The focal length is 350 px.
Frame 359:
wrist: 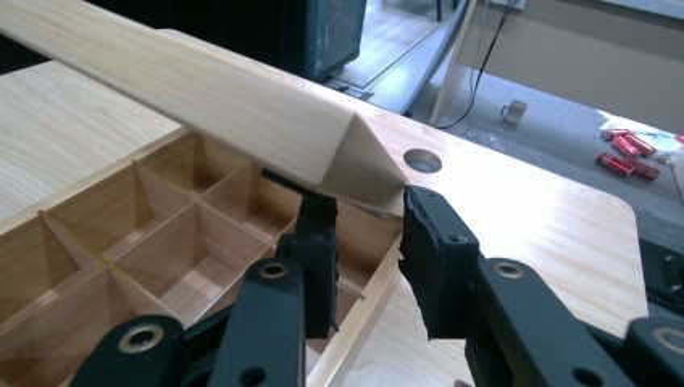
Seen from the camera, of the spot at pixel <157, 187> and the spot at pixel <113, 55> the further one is the spot at pixel <157, 187>.
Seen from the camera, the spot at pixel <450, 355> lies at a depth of twenty-seven centimetres.
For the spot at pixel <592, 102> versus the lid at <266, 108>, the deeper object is the spot at pixel <592, 102>.
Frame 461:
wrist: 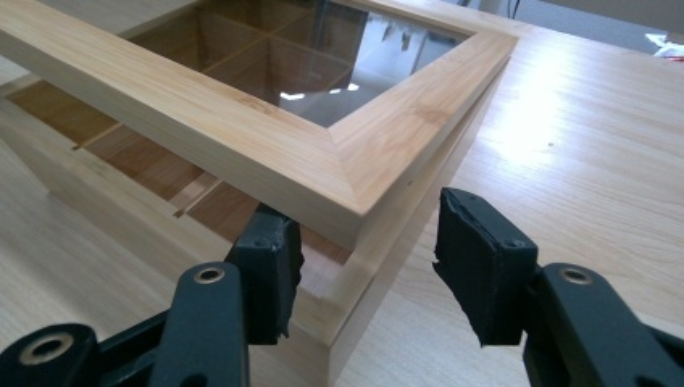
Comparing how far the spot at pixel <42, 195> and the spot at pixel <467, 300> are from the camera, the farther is the spot at pixel <42, 195>.
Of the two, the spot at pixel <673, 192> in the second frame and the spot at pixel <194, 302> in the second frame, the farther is the spot at pixel <673, 192> in the second frame.
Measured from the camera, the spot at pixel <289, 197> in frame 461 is eight centimetres away.
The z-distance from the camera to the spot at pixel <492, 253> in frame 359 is thirty-five centimetres.
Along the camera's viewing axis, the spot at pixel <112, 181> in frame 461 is fifteen centimetres out.
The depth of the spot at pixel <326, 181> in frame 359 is seven centimetres.
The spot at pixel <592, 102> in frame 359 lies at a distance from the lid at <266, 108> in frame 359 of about one hundred seventy-one centimetres.
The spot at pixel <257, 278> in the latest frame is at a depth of seven centimetres.
